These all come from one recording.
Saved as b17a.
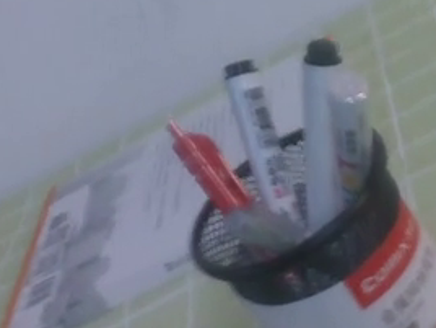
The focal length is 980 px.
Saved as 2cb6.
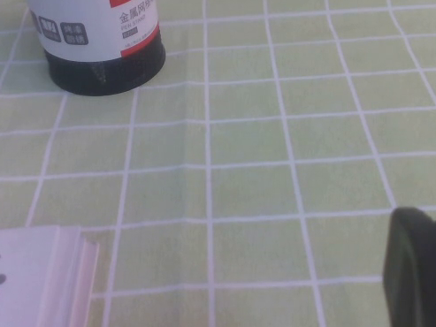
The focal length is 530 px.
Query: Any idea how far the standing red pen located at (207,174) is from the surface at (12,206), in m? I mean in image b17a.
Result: 0.478 meters
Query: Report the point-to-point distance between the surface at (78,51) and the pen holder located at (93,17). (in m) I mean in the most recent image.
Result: 0.026 meters
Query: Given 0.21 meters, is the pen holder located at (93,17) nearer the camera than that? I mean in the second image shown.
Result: No
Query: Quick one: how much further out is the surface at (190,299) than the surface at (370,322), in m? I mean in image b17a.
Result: 0.195 meters
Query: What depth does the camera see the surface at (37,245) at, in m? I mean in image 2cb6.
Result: 0.255 meters
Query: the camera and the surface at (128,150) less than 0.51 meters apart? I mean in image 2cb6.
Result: Yes
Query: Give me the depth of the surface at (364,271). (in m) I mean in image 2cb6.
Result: 0.250 meters
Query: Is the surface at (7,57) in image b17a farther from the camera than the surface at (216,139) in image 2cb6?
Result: Yes
